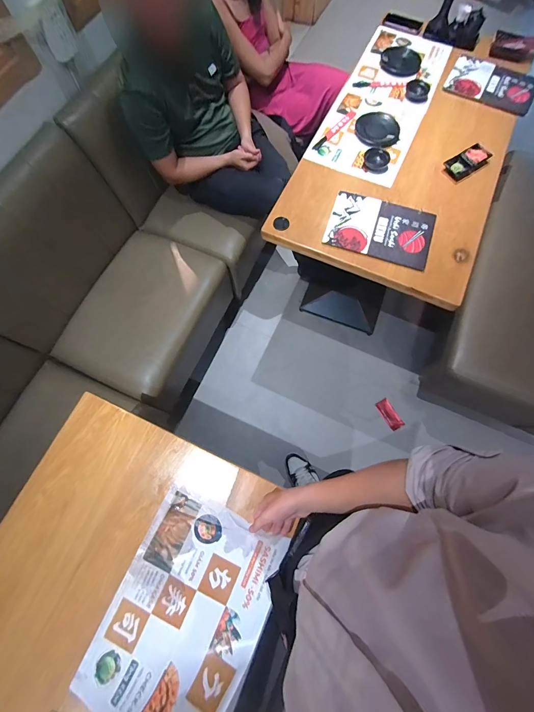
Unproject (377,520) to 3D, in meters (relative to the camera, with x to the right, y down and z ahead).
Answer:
(0.143, 0.213, 0.395)

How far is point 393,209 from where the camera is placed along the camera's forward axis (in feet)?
2.860

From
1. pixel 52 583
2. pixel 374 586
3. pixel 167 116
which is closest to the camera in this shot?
pixel 374 586

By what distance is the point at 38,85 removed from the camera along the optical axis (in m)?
0.817

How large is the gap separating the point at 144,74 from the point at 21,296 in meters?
0.735

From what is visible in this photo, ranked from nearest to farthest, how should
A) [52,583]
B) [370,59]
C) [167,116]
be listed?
[52,583], [167,116], [370,59]

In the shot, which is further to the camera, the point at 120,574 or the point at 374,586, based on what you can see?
the point at 120,574

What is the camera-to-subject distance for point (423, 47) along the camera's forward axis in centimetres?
107.5

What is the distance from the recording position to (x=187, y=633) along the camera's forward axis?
59.1cm

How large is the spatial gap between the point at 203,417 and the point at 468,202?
1224 mm

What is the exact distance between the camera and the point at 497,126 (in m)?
0.941

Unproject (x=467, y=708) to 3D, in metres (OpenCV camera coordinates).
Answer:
(0.120, 0.211, 0.182)

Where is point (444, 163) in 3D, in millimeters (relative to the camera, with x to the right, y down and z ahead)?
(528, -573, 906)

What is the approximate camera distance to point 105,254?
1145 millimetres

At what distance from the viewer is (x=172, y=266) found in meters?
1.132

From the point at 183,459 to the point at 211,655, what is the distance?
363 millimetres

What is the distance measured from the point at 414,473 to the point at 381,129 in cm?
102.6

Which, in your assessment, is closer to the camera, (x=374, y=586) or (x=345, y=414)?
(x=374, y=586)

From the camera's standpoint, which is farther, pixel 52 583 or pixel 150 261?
pixel 150 261

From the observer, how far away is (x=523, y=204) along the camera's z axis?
1.165 m

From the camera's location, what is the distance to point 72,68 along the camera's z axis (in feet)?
2.876

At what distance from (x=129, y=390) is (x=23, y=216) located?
600mm

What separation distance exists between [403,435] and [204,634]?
1.065 metres
